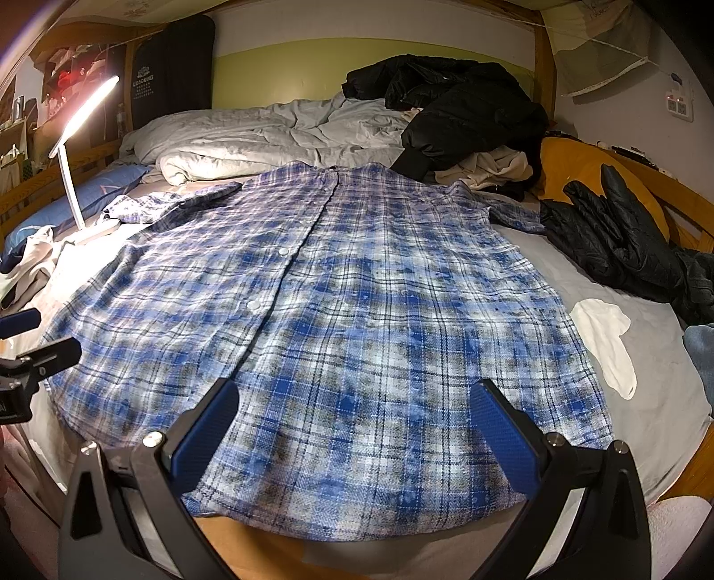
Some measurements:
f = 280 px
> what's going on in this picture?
A blue and white plaid button-up shirt is spread out on a cluttered bed in front of an open gripper, with bedding, dark clothes and a lit desk lamp around it.
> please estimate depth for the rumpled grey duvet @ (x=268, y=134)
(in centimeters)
80.0 centimetres
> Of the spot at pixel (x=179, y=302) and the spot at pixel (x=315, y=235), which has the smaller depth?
The spot at pixel (x=179, y=302)
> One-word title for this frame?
Laundry
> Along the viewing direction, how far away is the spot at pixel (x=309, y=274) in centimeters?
27.3 centimetres
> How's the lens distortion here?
strong, wide-angle fisheye look
